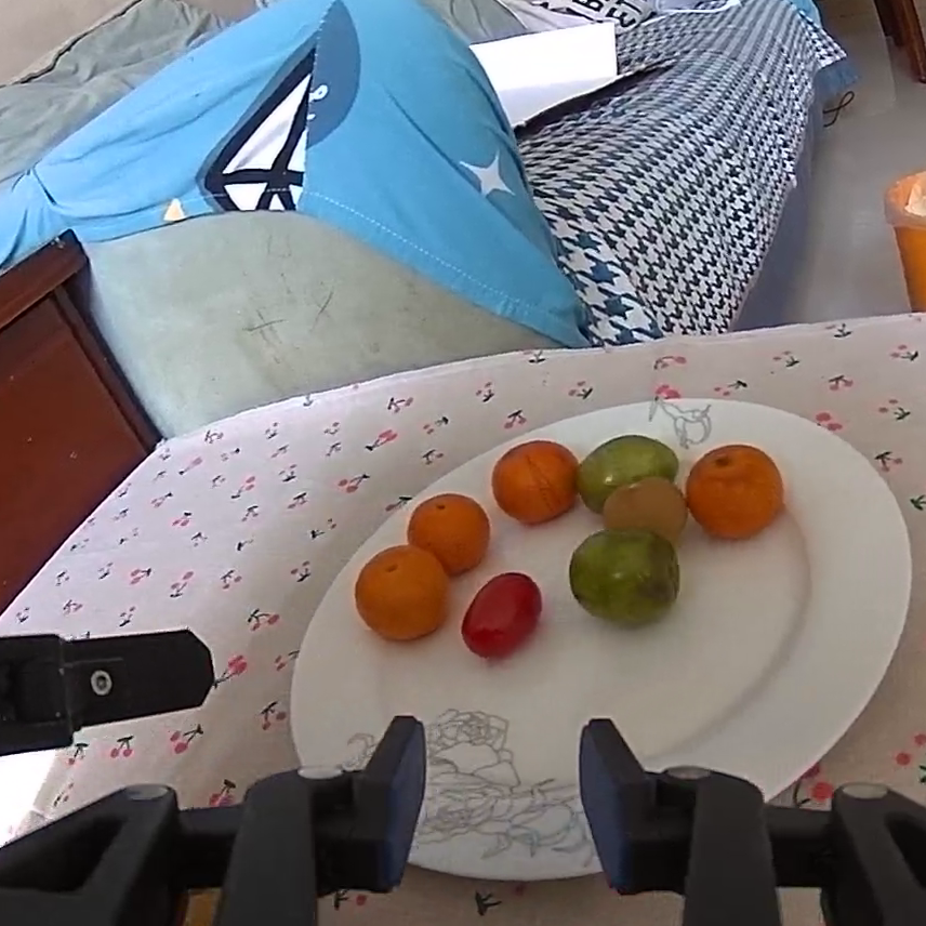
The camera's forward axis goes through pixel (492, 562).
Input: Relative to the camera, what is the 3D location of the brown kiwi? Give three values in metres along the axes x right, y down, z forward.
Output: [0.049, -0.013, 0.251]
